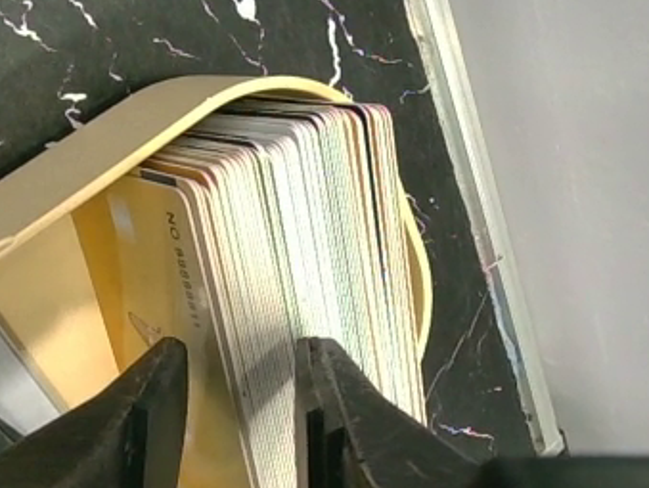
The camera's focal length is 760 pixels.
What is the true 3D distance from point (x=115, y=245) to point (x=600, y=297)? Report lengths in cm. approximately 23.1cm
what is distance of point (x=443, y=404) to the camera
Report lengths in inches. approximately 11.3in
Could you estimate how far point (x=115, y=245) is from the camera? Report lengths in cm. approximately 16.1cm
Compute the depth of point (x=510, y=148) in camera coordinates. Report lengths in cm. approximately 31.0cm
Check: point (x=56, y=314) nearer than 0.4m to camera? yes
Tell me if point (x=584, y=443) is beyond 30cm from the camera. yes
